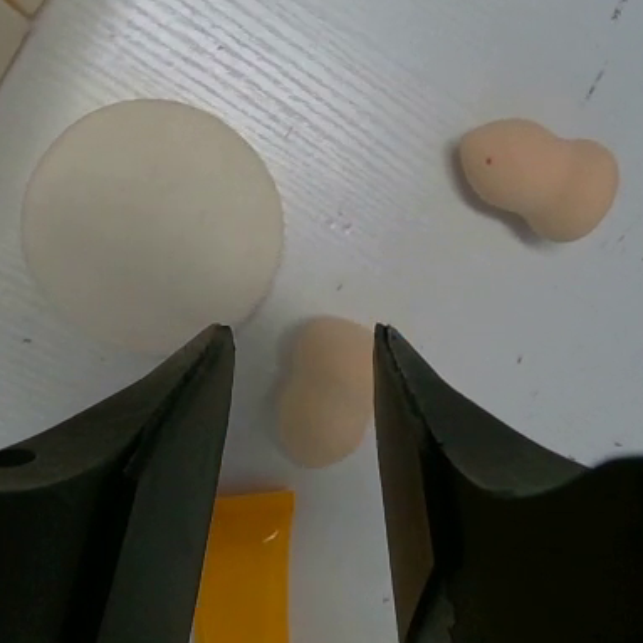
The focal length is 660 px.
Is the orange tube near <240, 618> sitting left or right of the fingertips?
left
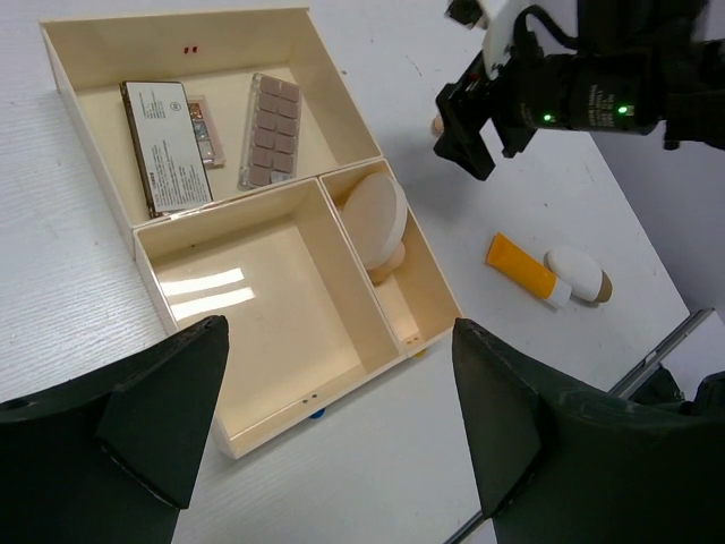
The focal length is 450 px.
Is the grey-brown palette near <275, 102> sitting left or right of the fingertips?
left
